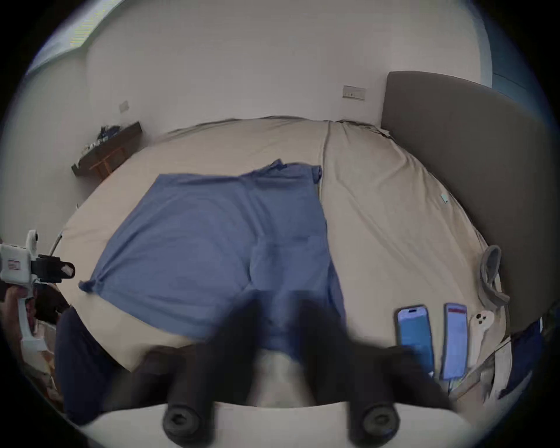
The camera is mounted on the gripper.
the surface at <175, 206> depth beyond the surface at <293, 250> ... 108 mm.
the surface at <347, 98> depth beyond the surface at <203, 315> ... 724 mm.
the surface at <228, 194> depth beyond the surface at <291, 255> ... 140 mm.
the surface at <145, 139> range from camera ... 1243 mm.
3D dist the surface at <347, 98> to the surface at <175, 206> ... 1320 mm.
true distance the surface at <293, 250> to the surface at <203, 315> ... 197 mm.
distance from the surface at <228, 194> to the surface at <291, 255> ... 255 mm.
